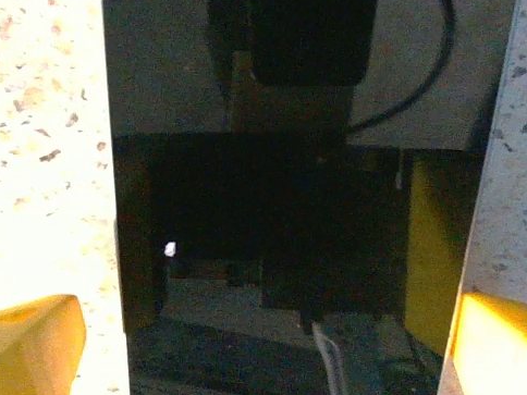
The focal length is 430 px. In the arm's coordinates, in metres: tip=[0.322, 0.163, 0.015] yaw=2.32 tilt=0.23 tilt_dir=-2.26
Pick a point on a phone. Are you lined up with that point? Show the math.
Phone: pixel (290, 164)
Spot straight below the gripper: (265, 302)
Offset right in the picture ≈ 0.006 m
Offset up in the picture ≈ 0.033 m
Picture right, in the arm's axes = (cos(yaw), sin(yaw)) = (cos(2.32), sin(2.32)) = (-0.681, 0.732)
Picture up, in the arm's axes = (-sin(yaw), cos(yaw)) = (-0.732, -0.681)
Move = offset right · picture right + offset up · picture up = 0.006 · (-0.681, 0.732) + 0.033 · (-0.732, -0.681) = (-0.028, -0.018) m
Goal = tip + move = (0.322, 0.163) + (-0.028, -0.018) = (0.294, 0.145) m
Distance to move = √((-0.028)² + (-0.018)²) = 0.033 m
Lined up (within 0.02 m)? 0.033 ≥ 0.02, so no
